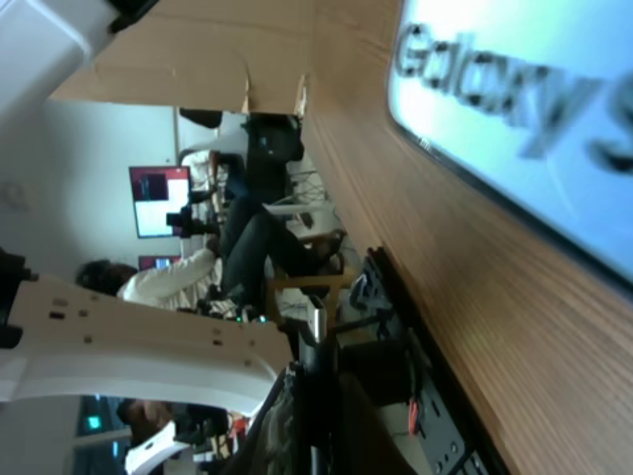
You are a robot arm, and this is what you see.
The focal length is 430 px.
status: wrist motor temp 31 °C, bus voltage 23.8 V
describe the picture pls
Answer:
A sideways view of a lab or office with a wood-grain tabletop, white robot parts, cardboard, and people and monitors in the background.
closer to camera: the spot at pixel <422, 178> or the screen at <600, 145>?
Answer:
screen at <600, 145>
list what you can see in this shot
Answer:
wood-grain surface, cardboard, white robot parts, seated person, monitors, item with lettering
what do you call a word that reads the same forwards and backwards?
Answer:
a palindrome
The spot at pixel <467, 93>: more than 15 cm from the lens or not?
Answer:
yes
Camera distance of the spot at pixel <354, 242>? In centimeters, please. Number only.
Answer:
60.6
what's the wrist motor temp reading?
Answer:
31 °C
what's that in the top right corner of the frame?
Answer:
It's a light blue, shiny panel with dark lettering on it, lying on a wood-look surface.
